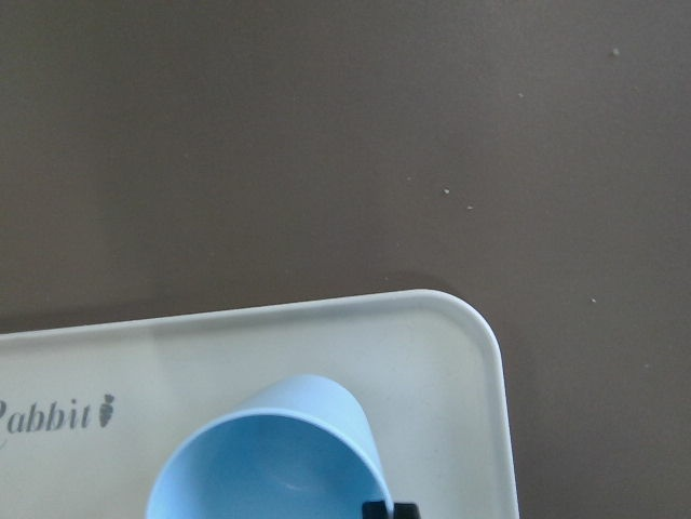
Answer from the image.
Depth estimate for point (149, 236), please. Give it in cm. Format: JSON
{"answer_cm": 25.1}

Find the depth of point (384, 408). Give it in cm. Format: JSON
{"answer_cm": 23.7}

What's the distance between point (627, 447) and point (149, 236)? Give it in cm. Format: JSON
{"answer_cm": 24.9}

